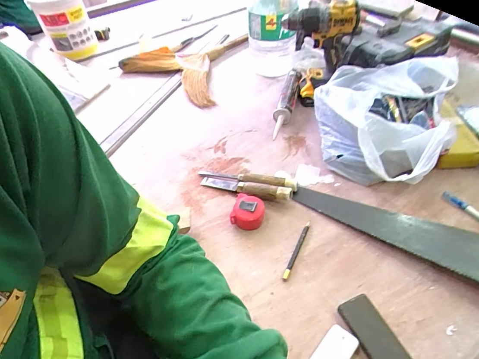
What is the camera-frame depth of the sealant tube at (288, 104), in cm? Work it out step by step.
Edge pixels: (298, 70), (273, 140)
Actual span parallel to the image plane ≈ 21.0 cm
Span in pixels = √((298 − 273)² + (140 − 70)²) = 74 px
Focal length ≈ 310 px
Depth = focal length × actual span / span in pixels = 310 × 21.0 / 74 = 88.0 cm
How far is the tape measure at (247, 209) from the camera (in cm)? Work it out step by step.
Edge pixels: (254, 196), (242, 229)
Actual span parallel to the image plane ≈ 7.1 cm
Span in pixels = √((254 − 242)² + (229 − 196)²) = 35 px
Depth = focal length × actual span / span in pixels = 310 × 7.1 / 35 = 62.9 cm
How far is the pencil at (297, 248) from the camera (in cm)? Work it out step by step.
Edge pixels: (308, 222), (283, 281)
Actual span parallel to the image plane ≈ 11.8 cm
Span in pixels = √((308 − 283)² + (281 − 222)²) = 64 px
Depth = focal length × actual span / span in pixels = 310 × 11.8 / 64 = 57.2 cm
